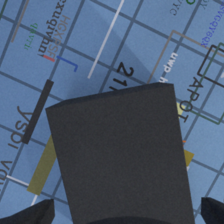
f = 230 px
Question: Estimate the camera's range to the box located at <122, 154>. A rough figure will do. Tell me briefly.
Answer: 0.17 metres.

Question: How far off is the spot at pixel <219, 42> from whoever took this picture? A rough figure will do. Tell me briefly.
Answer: About 0.21 metres from the camera.

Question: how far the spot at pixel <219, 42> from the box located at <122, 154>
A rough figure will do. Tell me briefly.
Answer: About 0.14 metres apart.

